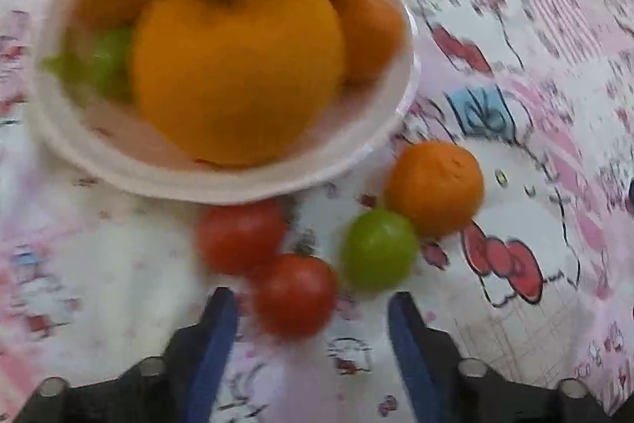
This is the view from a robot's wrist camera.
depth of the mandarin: 141 mm
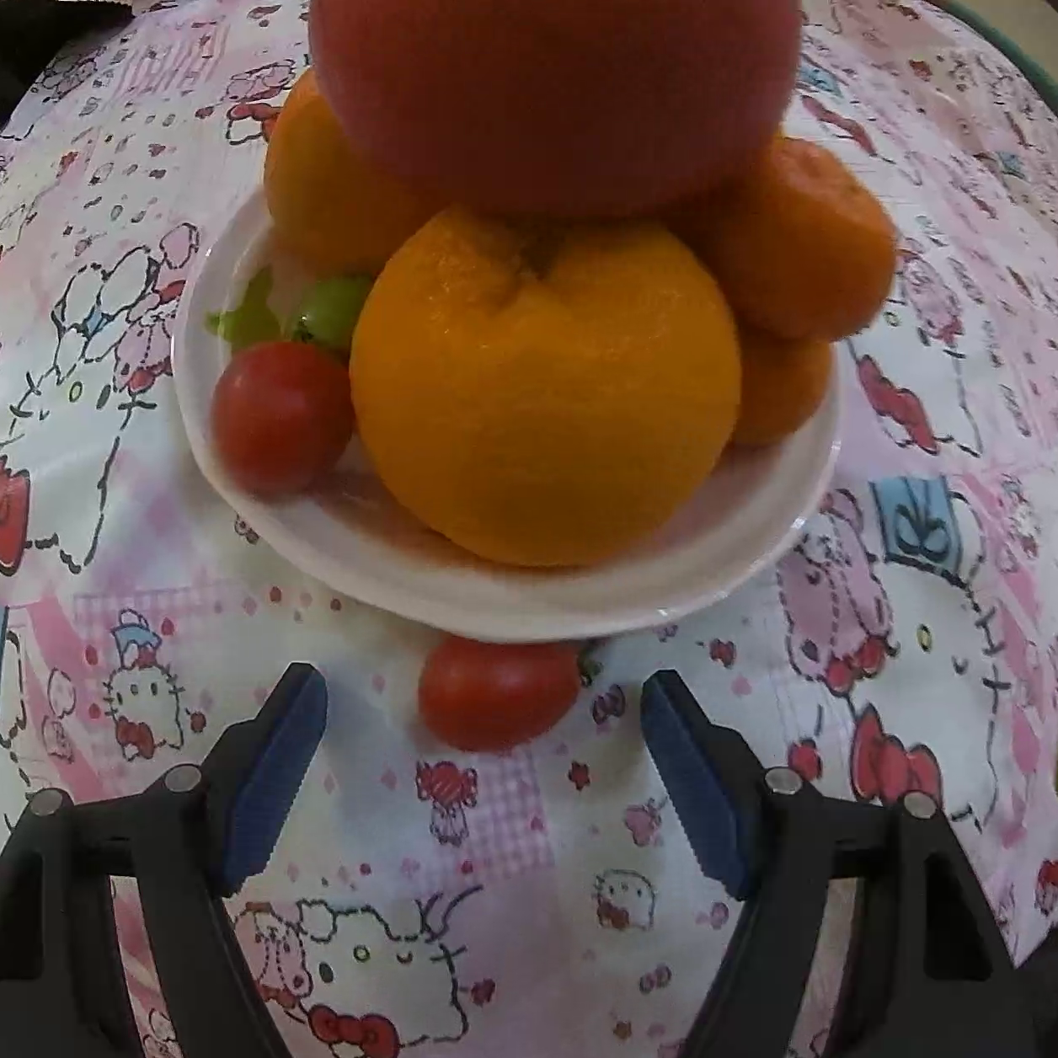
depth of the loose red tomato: 101 mm
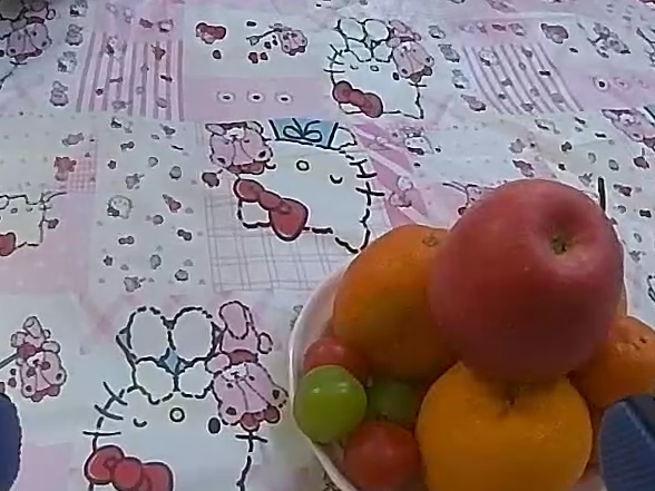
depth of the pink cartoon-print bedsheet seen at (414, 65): 592 mm
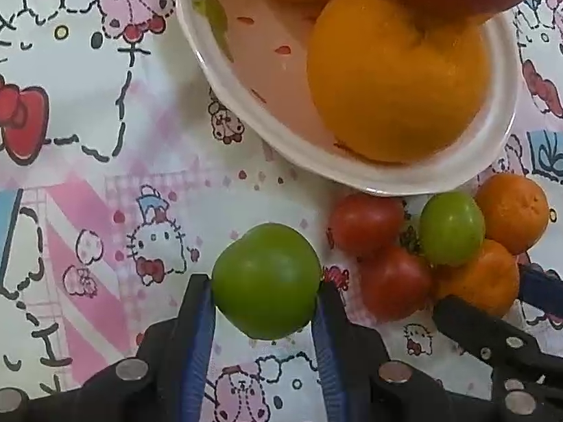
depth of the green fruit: 108 mm
